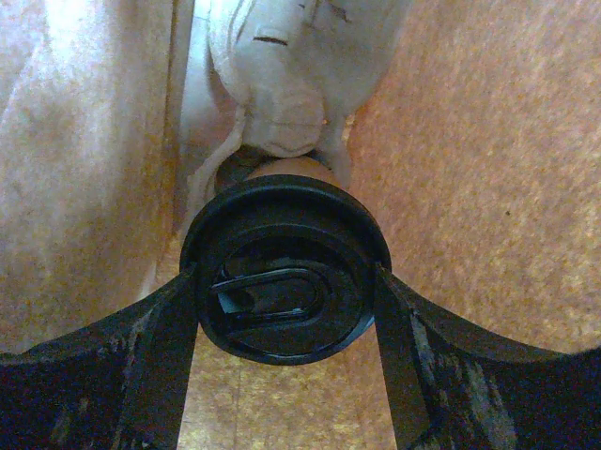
Looking through the camera, the spot at pixel <467, 332> is about 78 millimetres away.
In the real scene, the spot at pixel <187, 240> and the spot at pixel <346, 266> are separated by 61 millimetres, point to point.
Between the spot at pixel <270, 235> and the spot at pixel <270, 257>, the distance is 9 millimetres.
Measured point to point, the spot at pixel <467, 332> and the spot at pixel <226, 262> are 85 millimetres apart.
